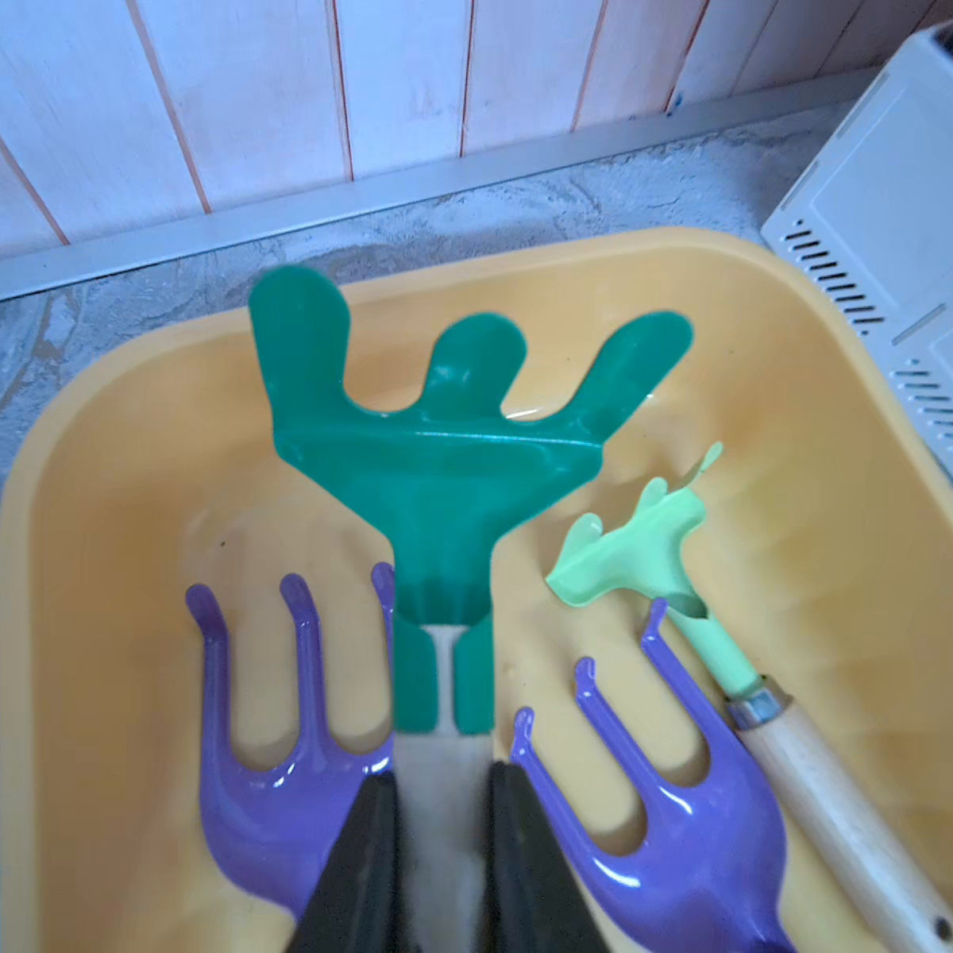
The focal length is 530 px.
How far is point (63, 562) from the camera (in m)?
0.139
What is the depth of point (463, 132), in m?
0.286
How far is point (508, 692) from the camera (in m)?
0.184
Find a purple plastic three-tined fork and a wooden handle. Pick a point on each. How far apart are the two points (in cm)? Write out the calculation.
Purple plastic three-tined fork: at (274, 816), depth ~ 16.3 cm
Wooden handle: at (893, 895), depth ~ 15.8 cm
Difference across the image ~ 18.7 cm
Depth difference = 16.3 - 15.8 = 0.5 cm
Straight-line distance = sqrt(difference across the image**2 + depth difference**2) = sqrt(18.7**2 + 0.5**2) = 18.7 cm
